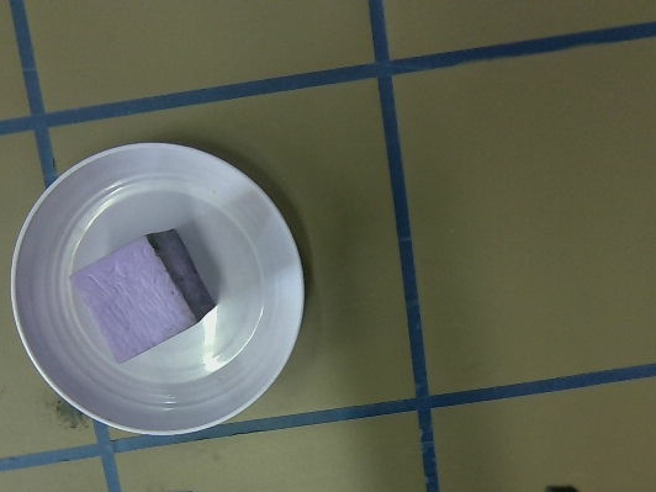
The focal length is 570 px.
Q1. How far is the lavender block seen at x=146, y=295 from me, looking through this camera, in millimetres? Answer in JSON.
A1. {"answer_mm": 352}

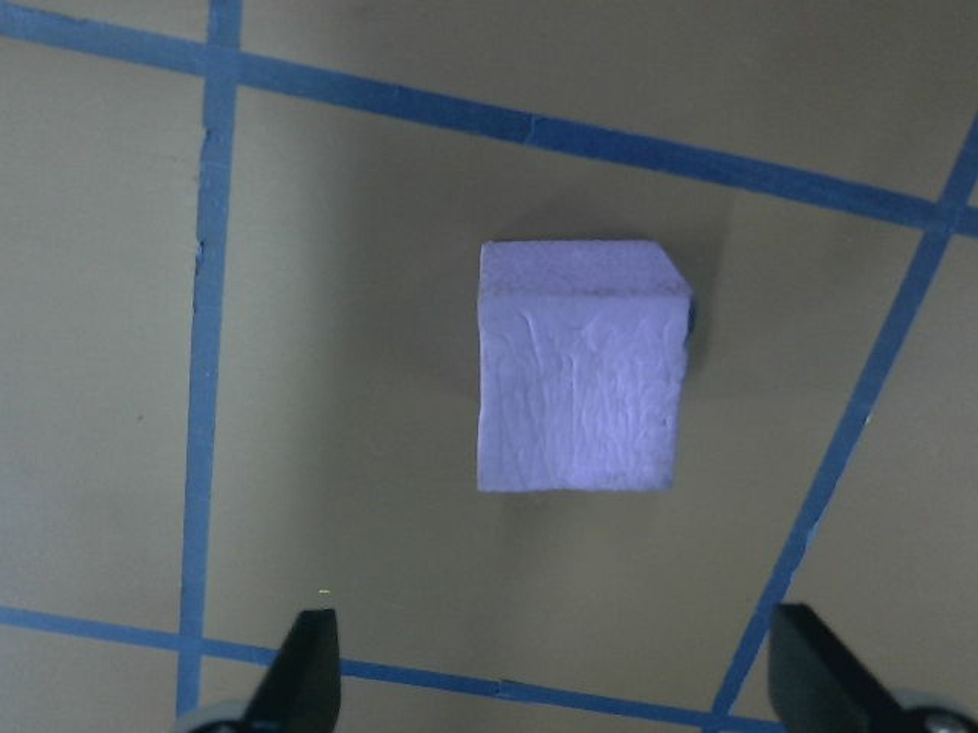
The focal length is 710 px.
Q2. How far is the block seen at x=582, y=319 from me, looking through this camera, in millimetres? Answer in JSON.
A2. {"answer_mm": 187}

